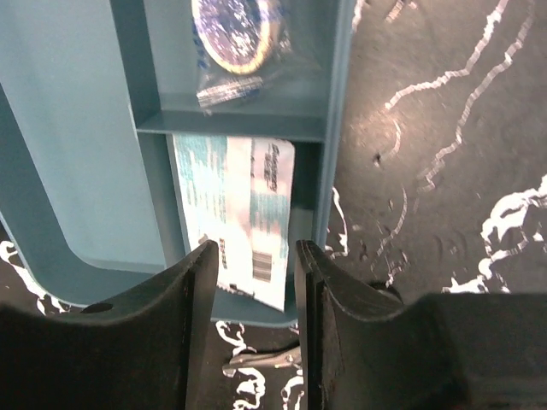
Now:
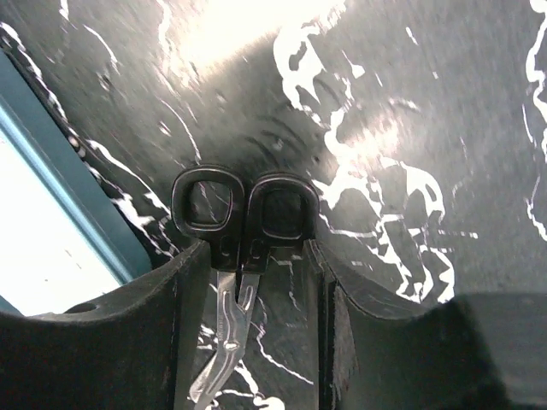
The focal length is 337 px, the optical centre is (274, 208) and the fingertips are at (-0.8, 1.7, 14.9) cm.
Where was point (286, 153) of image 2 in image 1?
[451, 256]
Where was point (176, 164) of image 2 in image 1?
[377, 228]
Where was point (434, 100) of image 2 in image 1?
out of view
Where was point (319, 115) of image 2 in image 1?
[491, 248]
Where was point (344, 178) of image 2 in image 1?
[472, 286]
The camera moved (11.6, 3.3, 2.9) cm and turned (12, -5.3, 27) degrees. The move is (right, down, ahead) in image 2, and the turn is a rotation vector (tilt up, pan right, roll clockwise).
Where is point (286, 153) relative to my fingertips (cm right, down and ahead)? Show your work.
Match in image 1: (451, 256)
Lens distortion: small
Corrected for the turn = (451, 256) rotated by (-12, 5.3, -27) degrees = (517, 230)
Shift in x = 517 - 286 = 231 px
Pixels from centre = 517 - 274 = 243 px
Depth = (focal length * move right - pixels from centre * move ahead) / shift = (337 * 11.6 - 243 * 2.9) / 231 = (3909.2 - 704.7) / 231 = 3204.5 / 231 = 13.9 cm
Right of the camera = (x - centre x) * depth / focal length = (286 - 274) * 13.9 / 337 = 0.5 cm
Down from the camera = (y - centre y) * depth / focal length = (153 - 208) * 13.9 / 337 = -2.3 cm
From the fingertips = (right, down, depth) - fingertips = (0.5, -2.3, 13.9) - (-0.8, 1.7, 14.9) = (1.3, -4.0, -1.0) cm
Is that point where the fingertips would close? no
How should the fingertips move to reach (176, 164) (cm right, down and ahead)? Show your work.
Match in image 1: (377, 228)
Lens distortion: small
Corrected for the turn = (377, 228) rotated by (-12, 5.3, -27) degrees = (428, 240)
Shift in x = 428 - 176 = 252 px
Pixels from centre = 428 - 274 = 154 px
Depth = (focal length * move right - pixels from centre * move ahead) / shift = (337 * 11.6 - 154 * 2.9) / 252 = (3909.2 - 446.6) / 252 = 3462.6 / 252 = 13.7 cm
Right of the camera = (x - centre x) * depth / focal length = (176 - 274) * 13.7 / 337 = -4.0 cm
Down from the camera = (y - centre y) * depth / focal length = (164 - 208) * 13.7 / 337 = -1.8 cm
From the fingertips = (right, down, depth) - fingertips = (-4.0, -1.8, 13.7) - (-0.8, 1.7, 14.9) = (-3.2, -3.5, -1.2) cm
Is that point where the fingertips would close? no
